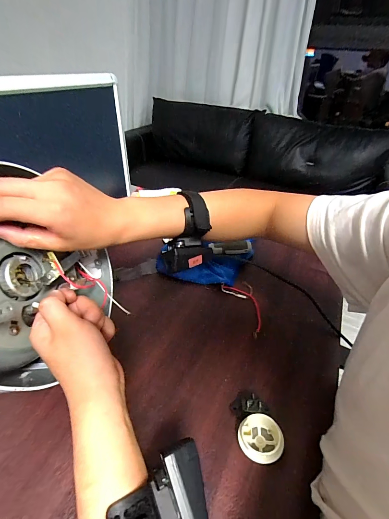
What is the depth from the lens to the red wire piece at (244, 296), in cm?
46.2
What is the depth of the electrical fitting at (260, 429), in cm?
30.6
